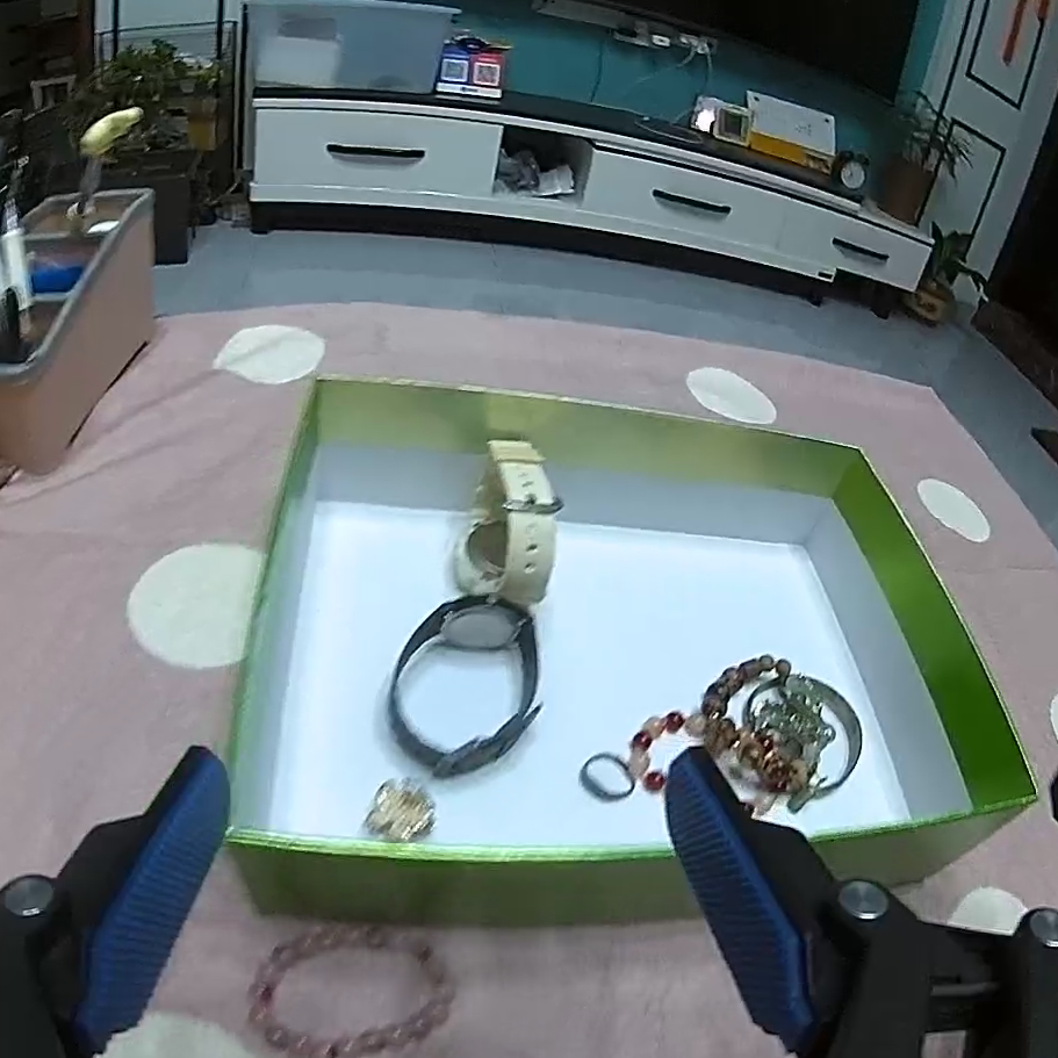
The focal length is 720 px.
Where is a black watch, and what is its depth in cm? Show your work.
Location: (479, 624)
Opposite edges: (460, 598), (464, 773)
Size in pixels = √((464 - 460)² + (773 - 598)²) = 175 px
Actual size ≈ 6.7 cm
Depth = focal length × actual size / size in pixels = 720 × 6.7 / 175 = 27.6 cm
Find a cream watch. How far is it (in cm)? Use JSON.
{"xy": [504, 556], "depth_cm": 29.7}
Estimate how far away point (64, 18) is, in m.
2.29
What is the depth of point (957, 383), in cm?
174.9
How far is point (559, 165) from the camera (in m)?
1.68
